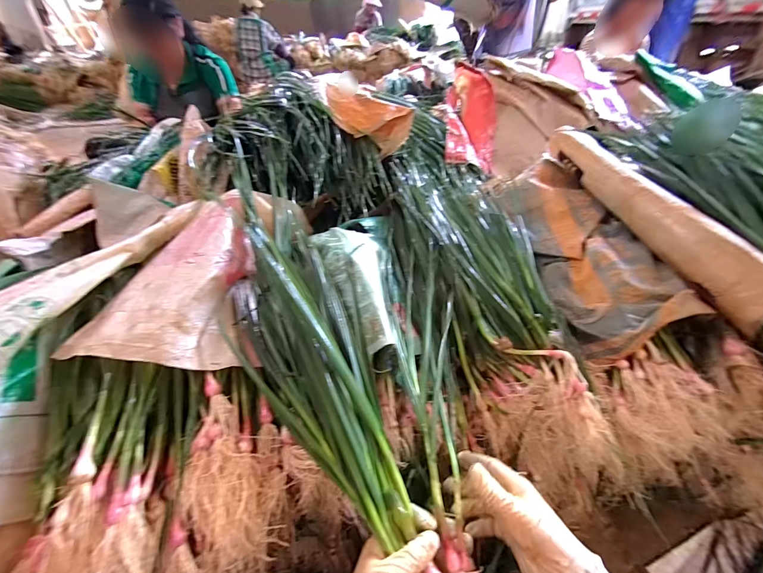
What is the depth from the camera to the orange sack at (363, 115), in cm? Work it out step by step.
Opposite edges: (324, 90), (412, 124)
Physical size across the view: about 21.6 cm
Size in the image = sqrt((412 - 324)^2 + (124 - 90)^2) = 94 px
Focal length: about 340 px
Distance = focal length * physical size / size in the image = 340 * 21.6 / 94 = 78.1 cm
